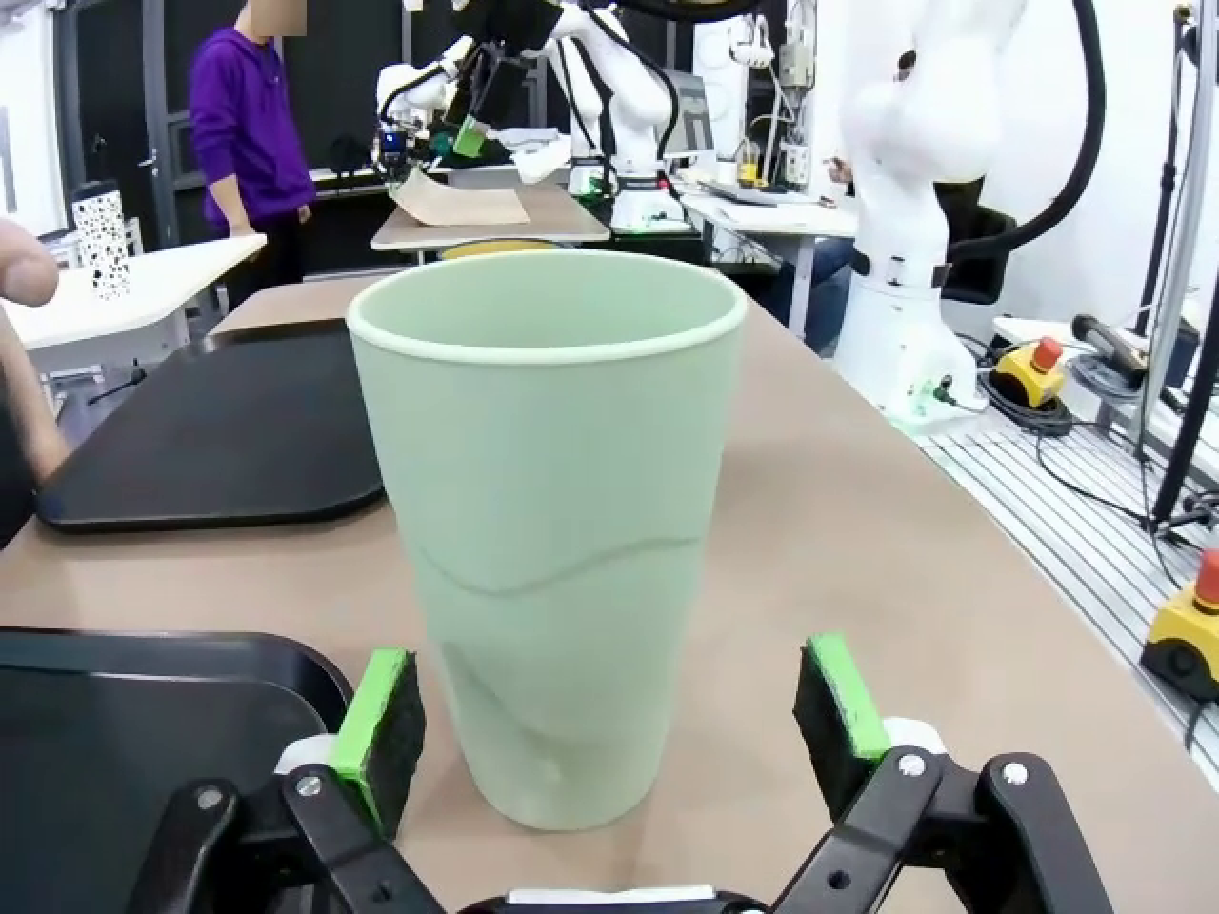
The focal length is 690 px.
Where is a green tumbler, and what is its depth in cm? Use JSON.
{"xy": [549, 516], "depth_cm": 12.5}
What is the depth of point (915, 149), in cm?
61.1
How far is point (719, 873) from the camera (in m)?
0.179
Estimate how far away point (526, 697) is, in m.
0.154
